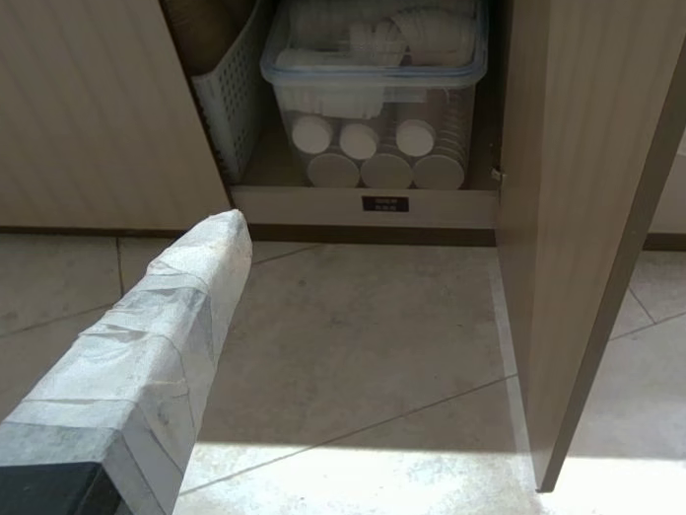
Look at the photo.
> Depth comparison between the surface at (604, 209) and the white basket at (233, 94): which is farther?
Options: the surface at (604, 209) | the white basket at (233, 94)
the white basket at (233, 94)
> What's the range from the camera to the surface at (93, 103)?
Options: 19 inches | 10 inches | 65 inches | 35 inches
35 inches
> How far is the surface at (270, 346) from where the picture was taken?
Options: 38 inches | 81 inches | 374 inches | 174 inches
38 inches
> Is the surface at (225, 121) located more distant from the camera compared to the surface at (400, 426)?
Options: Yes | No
Yes
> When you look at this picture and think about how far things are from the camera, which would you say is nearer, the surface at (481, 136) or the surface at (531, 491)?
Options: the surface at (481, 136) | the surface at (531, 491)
the surface at (531, 491)
